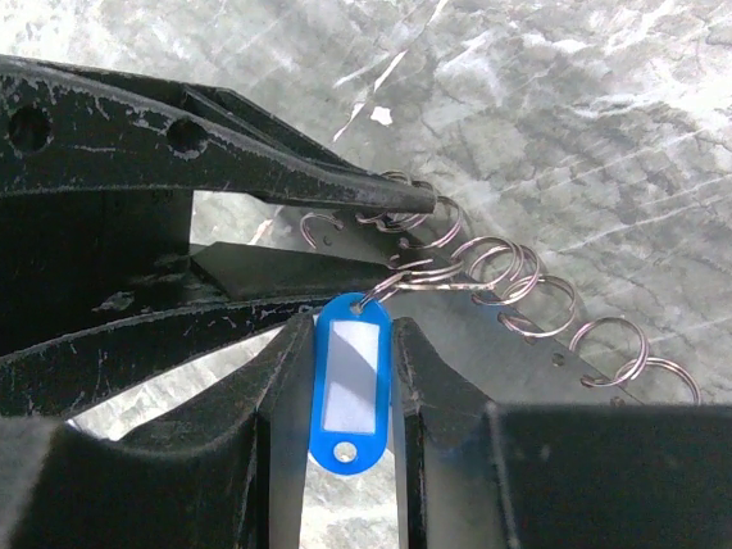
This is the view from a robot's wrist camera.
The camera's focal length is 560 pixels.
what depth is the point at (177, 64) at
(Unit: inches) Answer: 9 in
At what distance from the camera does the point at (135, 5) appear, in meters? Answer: 0.25 m
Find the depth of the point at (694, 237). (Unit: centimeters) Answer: 15 cm
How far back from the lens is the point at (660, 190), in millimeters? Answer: 156 mm
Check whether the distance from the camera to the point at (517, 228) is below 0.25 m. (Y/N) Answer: Y
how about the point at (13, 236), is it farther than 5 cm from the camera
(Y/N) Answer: Y
